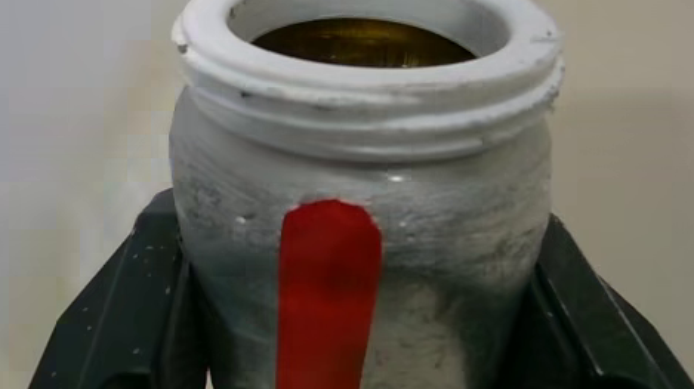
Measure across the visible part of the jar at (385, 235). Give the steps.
True size ≈ 4.0 cm
Edges: (184, 235), (542, 235)
Apparent size = 542 − 184 = 358 px
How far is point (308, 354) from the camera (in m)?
0.062
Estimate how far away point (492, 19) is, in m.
0.068
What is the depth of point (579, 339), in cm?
6.0
